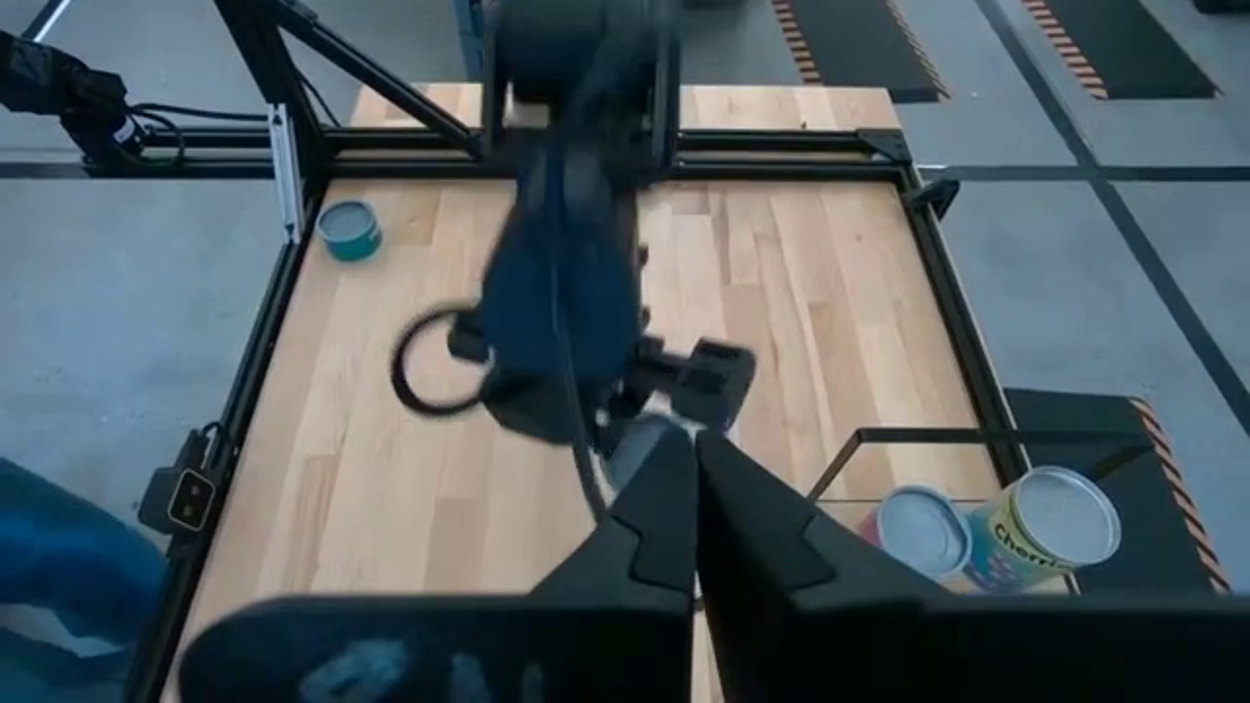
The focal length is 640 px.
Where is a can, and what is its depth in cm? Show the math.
Position in the image: (1047, 524)
Edge pixels: (1018, 481), (1053, 576)
Apparent size = sqrt((1053 - 1018)^2 + (576 - 481)^2) = 101 px
Real size: about 6.6 cm
Depth = focal length * real size / apparent size = 640 * 6.6 / 101 = 41.8 cm
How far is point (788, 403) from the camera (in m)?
0.63
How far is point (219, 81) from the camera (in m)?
2.19
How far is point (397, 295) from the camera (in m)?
0.70
